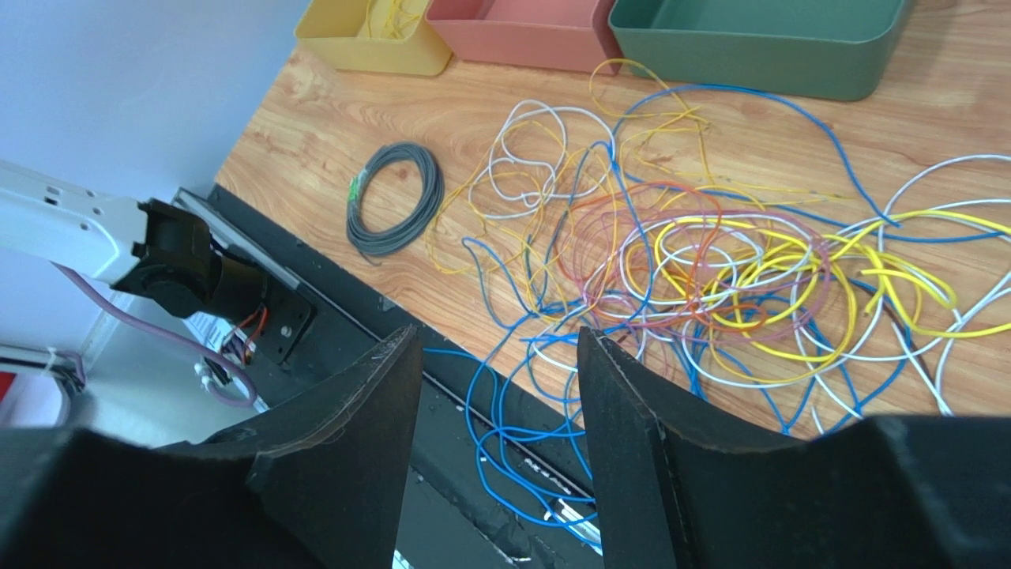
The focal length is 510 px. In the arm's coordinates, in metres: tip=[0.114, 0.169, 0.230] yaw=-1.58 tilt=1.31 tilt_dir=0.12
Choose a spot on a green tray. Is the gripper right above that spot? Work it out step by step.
Green tray: at (809, 48)
Going straight down, the gripper lands at: (656, 424)
Offset right in the image ≈ 0.130 m
Offset up in the image ≈ 0.209 m
Image right, in the arm's axes = (cos(yaw), sin(yaw)) = (cos(-1.58), sin(-1.58)) = (-0.009, -1.000)
Image up, in the arm's axes = (-sin(yaw), cos(yaw)) = (1.000, -0.009)
Move = offset right × image right + offset up × image up = 0.130 × (-0.009, -1.000) + 0.209 × (1.000, -0.009) = (0.208, -0.132) m
Goal = tip + move = (0.114, 0.169) + (0.208, -0.132) = (0.322, 0.037) m
Distance to move = √(0.208² + (-0.132)²) = 0.246 m
Lined up (within 0.02 m)? 0.246 ≥ 0.02, so no
